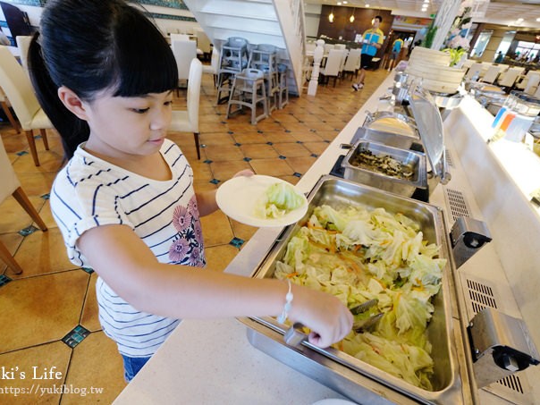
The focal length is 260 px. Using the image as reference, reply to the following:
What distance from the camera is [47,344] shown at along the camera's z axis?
1.55m

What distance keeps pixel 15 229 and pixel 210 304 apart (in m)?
2.69

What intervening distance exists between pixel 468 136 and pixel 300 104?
16.4ft

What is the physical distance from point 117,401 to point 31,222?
97.7 inches

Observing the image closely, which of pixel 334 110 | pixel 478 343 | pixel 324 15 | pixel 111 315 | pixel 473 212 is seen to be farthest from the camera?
pixel 324 15

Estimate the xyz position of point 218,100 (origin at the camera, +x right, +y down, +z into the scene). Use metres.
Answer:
(-1.10, -2.20, 5.71)

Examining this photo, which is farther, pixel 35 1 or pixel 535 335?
pixel 35 1

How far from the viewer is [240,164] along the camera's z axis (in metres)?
3.60

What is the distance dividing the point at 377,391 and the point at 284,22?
206 inches

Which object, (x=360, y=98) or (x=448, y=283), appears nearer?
(x=448, y=283)

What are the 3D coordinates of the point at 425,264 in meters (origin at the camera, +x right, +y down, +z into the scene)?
(0.51, 0.20, 0.85)

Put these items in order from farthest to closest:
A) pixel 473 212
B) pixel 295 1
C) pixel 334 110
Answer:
pixel 334 110 → pixel 295 1 → pixel 473 212

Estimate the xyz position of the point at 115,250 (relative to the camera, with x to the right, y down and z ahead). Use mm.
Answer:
(-311, 97, 539)

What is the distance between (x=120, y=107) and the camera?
60 cm

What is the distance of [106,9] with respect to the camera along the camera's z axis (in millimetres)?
551

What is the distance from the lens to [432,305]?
80 centimetres

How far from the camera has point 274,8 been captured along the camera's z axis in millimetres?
4030

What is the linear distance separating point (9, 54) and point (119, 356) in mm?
3237

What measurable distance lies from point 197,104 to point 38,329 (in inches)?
98.3

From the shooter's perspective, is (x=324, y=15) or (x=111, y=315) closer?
(x=111, y=315)

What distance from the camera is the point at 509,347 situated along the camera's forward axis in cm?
53

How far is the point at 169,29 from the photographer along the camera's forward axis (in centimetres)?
1007

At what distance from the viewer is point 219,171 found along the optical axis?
3.40 meters
